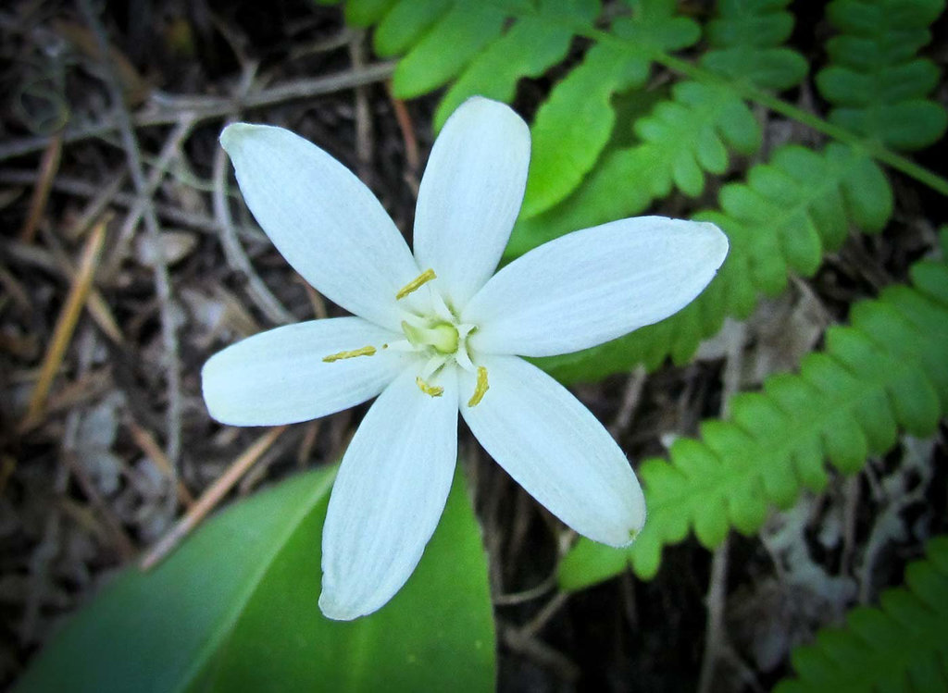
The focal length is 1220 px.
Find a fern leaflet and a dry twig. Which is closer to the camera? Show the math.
Fern leaflet: pixel (758, 251), depth ≈ 9.3 cm
Dry twig: pixel (66, 325), depth ≈ 11.8 cm
Compare the depths: 9.3 < 11.8
Closer to the camera: fern leaflet
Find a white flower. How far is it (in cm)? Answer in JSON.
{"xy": [445, 340], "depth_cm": 8.6}
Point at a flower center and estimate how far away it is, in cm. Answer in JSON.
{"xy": [430, 343], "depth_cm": 8.6}
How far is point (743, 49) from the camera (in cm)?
9.5
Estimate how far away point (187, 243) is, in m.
0.118
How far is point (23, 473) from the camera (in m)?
0.119
